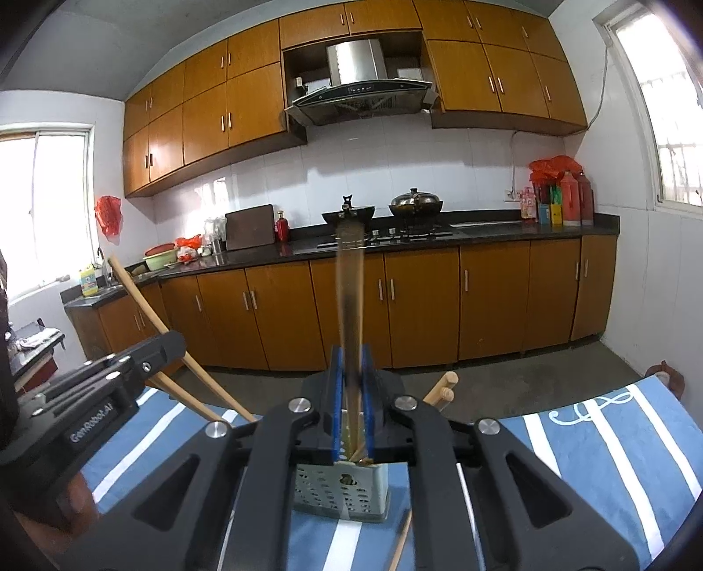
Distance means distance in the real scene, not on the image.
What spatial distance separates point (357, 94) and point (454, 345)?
58.44 inches

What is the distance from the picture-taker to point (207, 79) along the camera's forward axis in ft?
4.17

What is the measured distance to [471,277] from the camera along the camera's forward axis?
126.8 cm

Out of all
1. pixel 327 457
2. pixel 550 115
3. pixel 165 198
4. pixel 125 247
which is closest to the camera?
pixel 327 457

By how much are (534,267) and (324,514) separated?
4.734ft

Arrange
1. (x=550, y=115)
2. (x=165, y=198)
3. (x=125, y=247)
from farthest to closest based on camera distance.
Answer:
1. (x=165, y=198)
2. (x=125, y=247)
3. (x=550, y=115)

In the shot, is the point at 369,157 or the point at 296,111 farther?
the point at 369,157

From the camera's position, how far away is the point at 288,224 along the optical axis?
74.11 inches

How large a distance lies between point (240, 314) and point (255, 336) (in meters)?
0.16

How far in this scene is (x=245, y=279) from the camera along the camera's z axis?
142.5 cm

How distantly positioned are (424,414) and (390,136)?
1.90 m

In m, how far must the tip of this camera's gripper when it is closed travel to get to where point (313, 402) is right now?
0.05

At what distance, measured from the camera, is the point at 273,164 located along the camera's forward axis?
69.98 inches

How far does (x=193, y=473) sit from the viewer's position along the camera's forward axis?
4.7 centimetres

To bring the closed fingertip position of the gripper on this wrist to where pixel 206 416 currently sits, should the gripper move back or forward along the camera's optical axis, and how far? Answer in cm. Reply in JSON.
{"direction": "forward", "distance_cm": 4.6}

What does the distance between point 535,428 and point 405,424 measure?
39.8 centimetres

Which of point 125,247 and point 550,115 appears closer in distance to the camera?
point 550,115

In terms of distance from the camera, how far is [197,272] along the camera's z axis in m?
1.46

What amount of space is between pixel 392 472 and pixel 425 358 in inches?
47.81

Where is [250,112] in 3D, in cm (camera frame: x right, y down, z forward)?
(-61.7, -107.5, 133.2)

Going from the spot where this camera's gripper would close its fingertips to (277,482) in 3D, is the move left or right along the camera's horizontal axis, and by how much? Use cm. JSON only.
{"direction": "left", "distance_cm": 1.7}

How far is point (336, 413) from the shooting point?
0.08 metres

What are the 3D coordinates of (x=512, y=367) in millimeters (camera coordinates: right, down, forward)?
(942, 471, 1316)

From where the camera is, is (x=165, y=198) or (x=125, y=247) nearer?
(x=125, y=247)

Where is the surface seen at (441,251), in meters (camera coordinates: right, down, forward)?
(0.444, -0.170, 1.255)

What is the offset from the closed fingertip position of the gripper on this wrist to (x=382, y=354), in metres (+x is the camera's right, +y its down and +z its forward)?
(0.178, 0.340, 1.335)

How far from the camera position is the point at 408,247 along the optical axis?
127.1 cm
